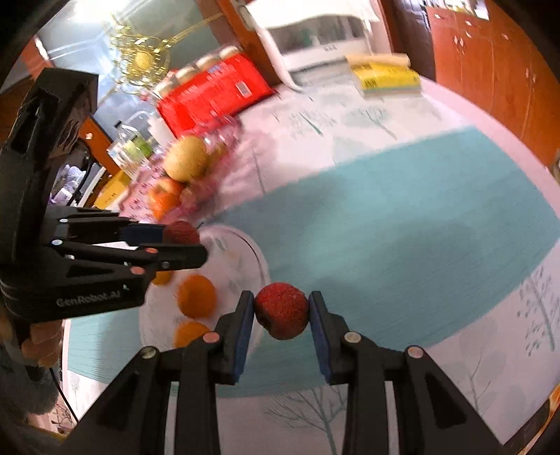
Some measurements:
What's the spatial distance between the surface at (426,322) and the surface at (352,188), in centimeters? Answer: Approximately 16.2 cm.
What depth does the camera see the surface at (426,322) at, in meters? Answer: Approximately 0.132 m.
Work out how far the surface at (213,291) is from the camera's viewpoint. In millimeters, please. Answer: Roughly 204 mm from the viewpoint.
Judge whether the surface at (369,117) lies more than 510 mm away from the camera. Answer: no
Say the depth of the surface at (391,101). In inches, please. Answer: It's 12.1 in away.
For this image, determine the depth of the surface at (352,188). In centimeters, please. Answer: The surface at (352,188) sits about 23.0 cm away.
